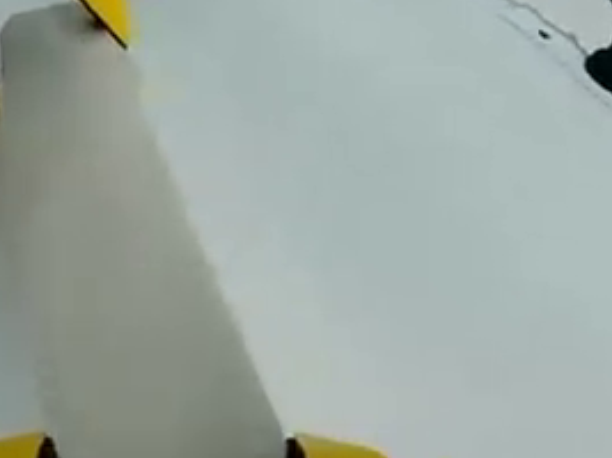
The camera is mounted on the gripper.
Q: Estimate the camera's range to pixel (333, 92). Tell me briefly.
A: 0.232m from the camera.
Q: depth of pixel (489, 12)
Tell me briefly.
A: The camera is 0.310m from pixel (489, 12).
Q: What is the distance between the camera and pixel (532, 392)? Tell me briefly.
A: About 0.161m.
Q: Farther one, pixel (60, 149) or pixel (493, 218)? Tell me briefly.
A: That's pixel (493, 218).
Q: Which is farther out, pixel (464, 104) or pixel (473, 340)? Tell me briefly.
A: Pixel (464, 104) is further away.
